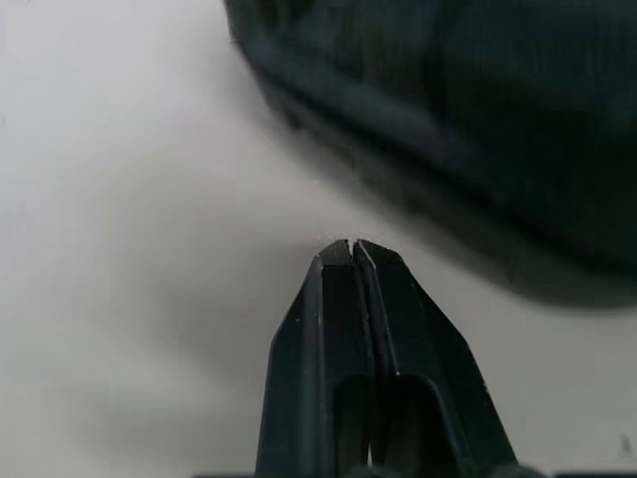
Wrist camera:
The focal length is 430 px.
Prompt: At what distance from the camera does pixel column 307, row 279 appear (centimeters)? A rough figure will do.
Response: That's 8 centimeters.

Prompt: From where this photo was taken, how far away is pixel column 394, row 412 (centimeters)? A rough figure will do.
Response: Looks like 6 centimeters.

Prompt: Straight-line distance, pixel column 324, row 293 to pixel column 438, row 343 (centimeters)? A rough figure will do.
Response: Somewhere around 2 centimeters.

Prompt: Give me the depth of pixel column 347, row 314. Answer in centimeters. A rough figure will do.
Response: I'd estimate 7 centimeters.

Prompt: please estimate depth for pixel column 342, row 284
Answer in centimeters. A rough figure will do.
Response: 7 centimeters from the camera.

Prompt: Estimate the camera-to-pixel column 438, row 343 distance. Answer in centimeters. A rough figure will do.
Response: It's about 6 centimeters away.

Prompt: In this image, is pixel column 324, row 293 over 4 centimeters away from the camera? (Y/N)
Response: Y

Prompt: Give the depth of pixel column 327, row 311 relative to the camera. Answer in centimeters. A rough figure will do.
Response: Maybe 7 centimeters.

